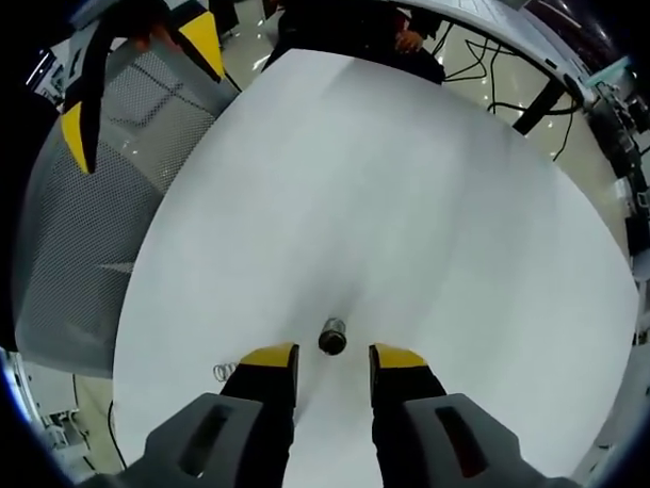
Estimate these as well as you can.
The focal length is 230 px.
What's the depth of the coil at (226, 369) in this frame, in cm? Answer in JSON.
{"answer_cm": 16.1}

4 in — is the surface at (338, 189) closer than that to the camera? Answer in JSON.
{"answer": false}

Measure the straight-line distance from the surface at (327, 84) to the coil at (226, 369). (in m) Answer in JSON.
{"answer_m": 0.324}

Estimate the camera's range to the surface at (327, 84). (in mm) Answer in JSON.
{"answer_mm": 228}

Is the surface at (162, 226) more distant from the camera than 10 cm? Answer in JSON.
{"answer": true}

